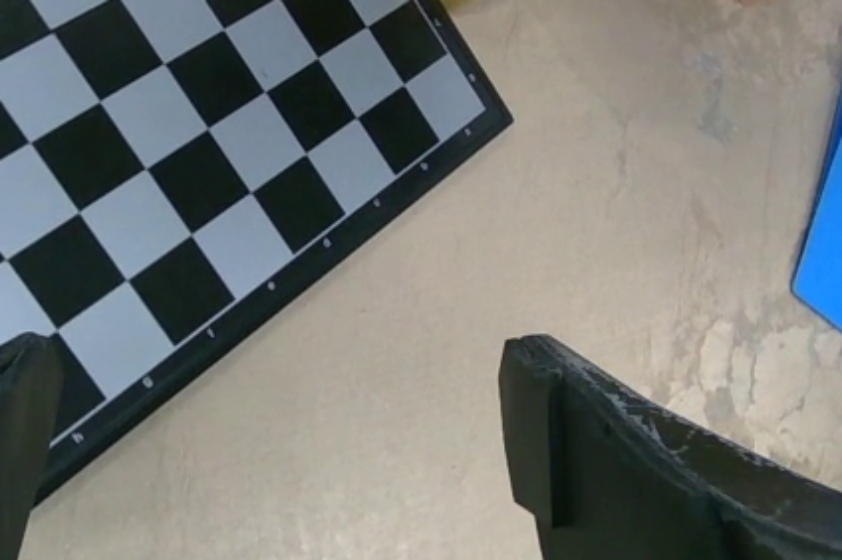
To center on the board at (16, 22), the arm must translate left.
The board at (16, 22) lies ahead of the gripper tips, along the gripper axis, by 189 mm.
